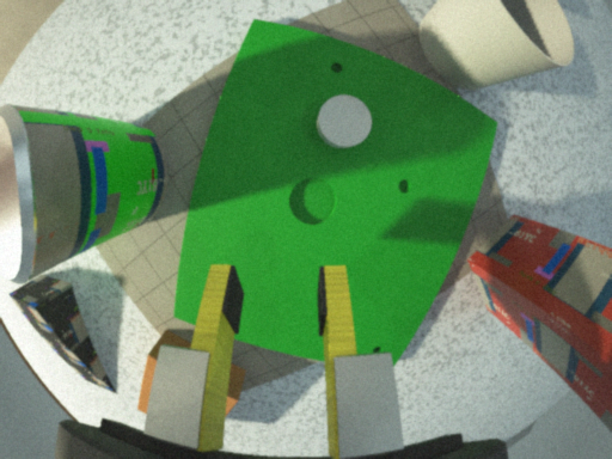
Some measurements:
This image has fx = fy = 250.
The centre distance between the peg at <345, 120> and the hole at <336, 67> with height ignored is 36 millimeters.
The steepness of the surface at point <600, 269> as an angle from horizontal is 90 deg.
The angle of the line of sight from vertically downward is 14 deg.
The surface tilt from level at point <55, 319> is 90 deg.
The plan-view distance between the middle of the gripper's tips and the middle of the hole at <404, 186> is 82 millimeters.
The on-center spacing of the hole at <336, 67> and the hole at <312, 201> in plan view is 82 millimeters.
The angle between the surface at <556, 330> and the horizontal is 90 deg.
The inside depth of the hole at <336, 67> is 4 millimeters.
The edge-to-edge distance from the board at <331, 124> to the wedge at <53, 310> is 134 millimeters.
